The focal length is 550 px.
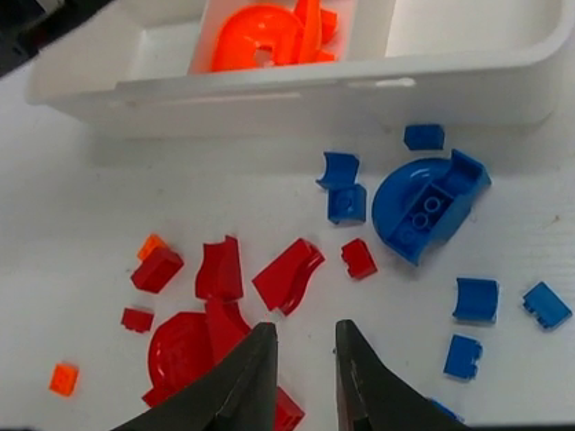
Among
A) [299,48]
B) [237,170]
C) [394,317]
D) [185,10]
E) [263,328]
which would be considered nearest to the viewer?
[263,328]

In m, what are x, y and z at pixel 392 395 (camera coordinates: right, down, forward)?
(0.018, 0.030, 0.088)

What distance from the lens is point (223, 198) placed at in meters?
0.299

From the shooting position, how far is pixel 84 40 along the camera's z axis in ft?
1.128

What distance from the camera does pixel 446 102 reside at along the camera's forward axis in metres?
0.215

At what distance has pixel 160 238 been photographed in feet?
1.024

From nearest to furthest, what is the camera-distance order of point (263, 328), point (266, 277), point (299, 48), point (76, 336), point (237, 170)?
point (263, 328), point (266, 277), point (299, 48), point (237, 170), point (76, 336)

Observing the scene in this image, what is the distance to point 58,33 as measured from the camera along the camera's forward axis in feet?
0.549

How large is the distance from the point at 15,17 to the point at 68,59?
18.6cm

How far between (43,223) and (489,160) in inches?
11.30

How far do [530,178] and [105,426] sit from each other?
0.248 meters

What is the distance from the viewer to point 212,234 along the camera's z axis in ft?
0.967

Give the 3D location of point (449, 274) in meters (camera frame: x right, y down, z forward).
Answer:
(0.068, 0.025, 0.223)

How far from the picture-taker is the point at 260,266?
0.894ft

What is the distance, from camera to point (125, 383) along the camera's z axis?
11.54 inches

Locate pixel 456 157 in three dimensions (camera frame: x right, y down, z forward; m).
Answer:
(0.068, -0.023, 0.218)

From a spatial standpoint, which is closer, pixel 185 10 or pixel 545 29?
pixel 545 29

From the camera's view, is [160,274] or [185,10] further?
[185,10]

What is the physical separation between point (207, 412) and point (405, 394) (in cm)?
3.3

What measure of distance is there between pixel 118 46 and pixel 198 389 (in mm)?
315

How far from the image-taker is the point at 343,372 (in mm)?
102

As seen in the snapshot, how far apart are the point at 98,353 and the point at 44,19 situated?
199 millimetres

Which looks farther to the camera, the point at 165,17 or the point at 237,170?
the point at 165,17
